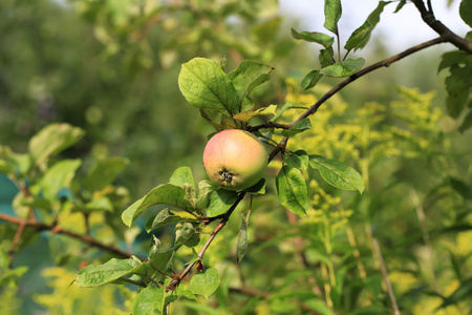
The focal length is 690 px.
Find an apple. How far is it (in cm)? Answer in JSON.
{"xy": [235, 160], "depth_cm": 62.9}
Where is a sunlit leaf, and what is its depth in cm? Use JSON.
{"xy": [157, 198], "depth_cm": 63.5}
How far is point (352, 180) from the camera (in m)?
0.645
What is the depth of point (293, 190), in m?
0.653
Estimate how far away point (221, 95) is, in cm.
65.2
